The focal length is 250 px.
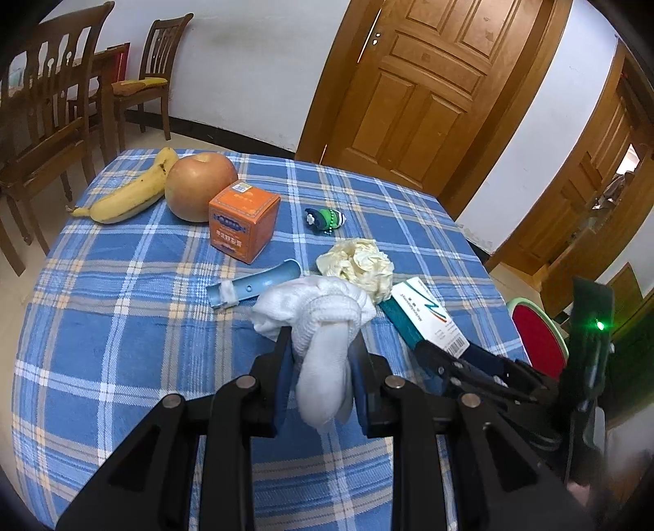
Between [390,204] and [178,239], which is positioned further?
[390,204]

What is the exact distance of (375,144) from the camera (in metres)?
1.35

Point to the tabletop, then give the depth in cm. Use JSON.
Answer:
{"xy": [123, 327], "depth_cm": 13.4}

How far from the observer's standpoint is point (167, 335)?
0.15m

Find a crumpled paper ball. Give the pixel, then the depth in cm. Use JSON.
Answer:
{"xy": [360, 268], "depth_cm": 18.8}

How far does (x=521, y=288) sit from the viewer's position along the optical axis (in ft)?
4.88

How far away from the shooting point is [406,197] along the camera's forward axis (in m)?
0.40

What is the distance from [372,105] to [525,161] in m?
0.90

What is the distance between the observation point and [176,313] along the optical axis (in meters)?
0.16

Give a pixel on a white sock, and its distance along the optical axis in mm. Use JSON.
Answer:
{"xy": [323, 327], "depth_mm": 109}

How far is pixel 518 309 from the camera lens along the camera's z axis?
355 millimetres

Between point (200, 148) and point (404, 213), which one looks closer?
point (404, 213)

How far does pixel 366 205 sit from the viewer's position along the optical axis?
33.4 centimetres

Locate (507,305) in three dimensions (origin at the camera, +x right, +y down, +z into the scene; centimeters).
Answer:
(30.7, 5.8, 33.7)

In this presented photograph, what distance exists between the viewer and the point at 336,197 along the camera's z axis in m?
0.32

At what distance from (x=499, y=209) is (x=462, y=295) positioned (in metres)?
1.22

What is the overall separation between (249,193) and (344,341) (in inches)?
5.70

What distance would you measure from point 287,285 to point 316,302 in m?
0.03

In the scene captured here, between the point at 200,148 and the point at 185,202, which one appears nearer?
the point at 185,202

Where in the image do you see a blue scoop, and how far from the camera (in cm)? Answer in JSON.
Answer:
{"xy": [254, 283], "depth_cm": 19.2}

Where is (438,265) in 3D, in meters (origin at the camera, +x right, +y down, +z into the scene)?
(0.148, -0.007, 0.301)
